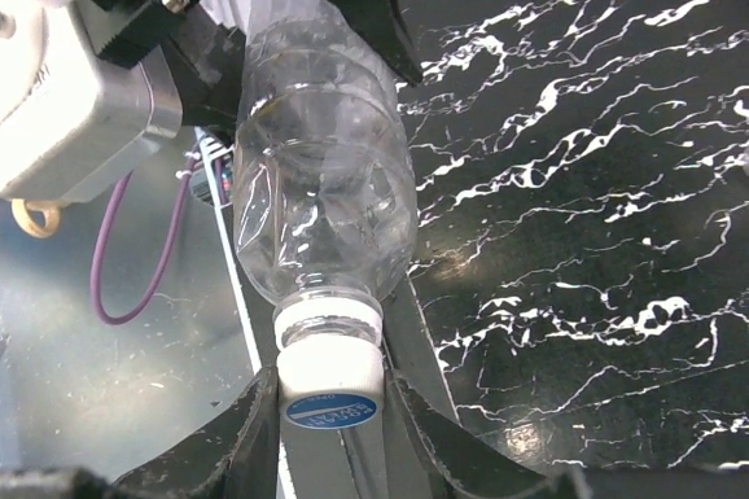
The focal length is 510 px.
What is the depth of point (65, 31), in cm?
8.8
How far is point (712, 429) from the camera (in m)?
0.382
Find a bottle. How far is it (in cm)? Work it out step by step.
Position in the image: (324, 182)
Edges: (235, 213), (415, 208)
Size in the image = sqrt((415 - 235)**2 + (213 - 208)**2) = 180 px
Physical size ~ 5.8 cm
Distance = focal length * physical size / size in the image = 510 * 5.8 / 180 = 16.4 cm
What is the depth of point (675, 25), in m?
0.442
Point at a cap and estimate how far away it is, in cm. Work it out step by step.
Position in the image: (329, 372)
Edges: (280, 381), (382, 381)
Size in the image = 382 - 280 = 102 px
Physical size ~ 2.6 cm
Distance = focal length * physical size / size in the image = 510 * 2.6 / 102 = 13.0 cm
